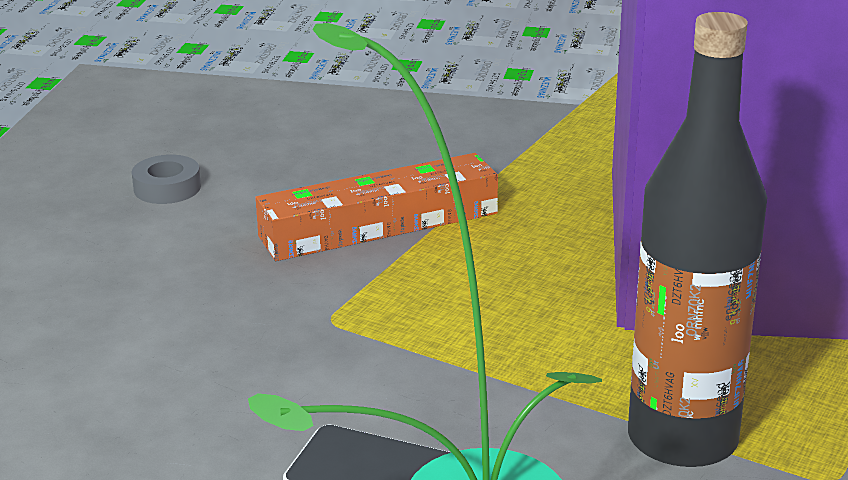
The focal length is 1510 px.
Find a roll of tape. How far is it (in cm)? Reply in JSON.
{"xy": [166, 179], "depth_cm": 133.5}
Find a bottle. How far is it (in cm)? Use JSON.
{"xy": [699, 267], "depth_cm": 93.0}
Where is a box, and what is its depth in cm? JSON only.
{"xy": [373, 206], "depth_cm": 125.8}
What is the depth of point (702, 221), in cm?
91.4
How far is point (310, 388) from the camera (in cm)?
108.9
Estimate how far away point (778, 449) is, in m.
1.021
